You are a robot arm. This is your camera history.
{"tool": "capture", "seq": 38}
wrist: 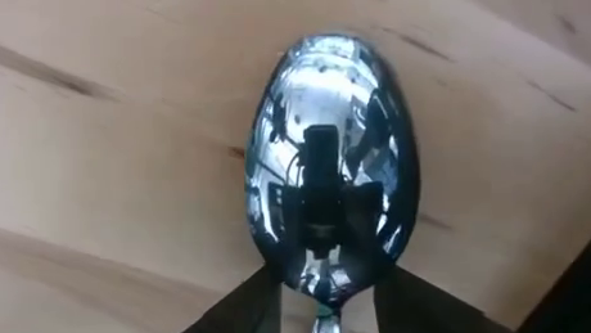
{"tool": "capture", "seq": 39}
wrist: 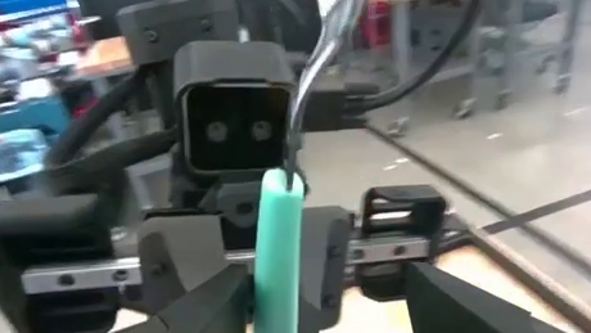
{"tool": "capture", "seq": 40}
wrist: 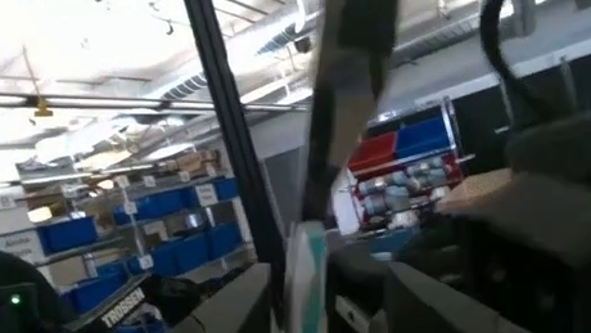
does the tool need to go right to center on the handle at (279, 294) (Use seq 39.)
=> No.
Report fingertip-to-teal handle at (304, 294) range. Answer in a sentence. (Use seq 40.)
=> I estimate 0.3 in.
